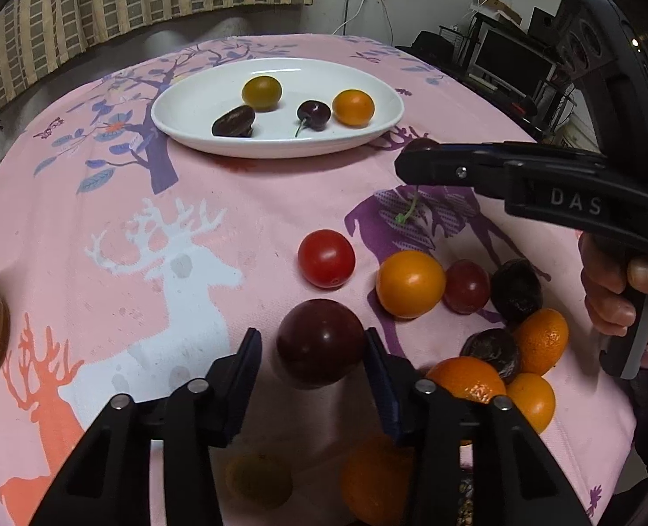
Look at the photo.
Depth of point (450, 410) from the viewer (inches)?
2.5in or so.
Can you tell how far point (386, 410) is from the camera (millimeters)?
Estimated at 79mm.
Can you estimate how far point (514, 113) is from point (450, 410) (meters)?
It's about 1.095m.
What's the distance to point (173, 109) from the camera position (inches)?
I'd estimate 8.4in.
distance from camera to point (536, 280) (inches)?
Somewhere near 5.7in.
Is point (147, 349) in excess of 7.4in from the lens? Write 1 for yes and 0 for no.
0
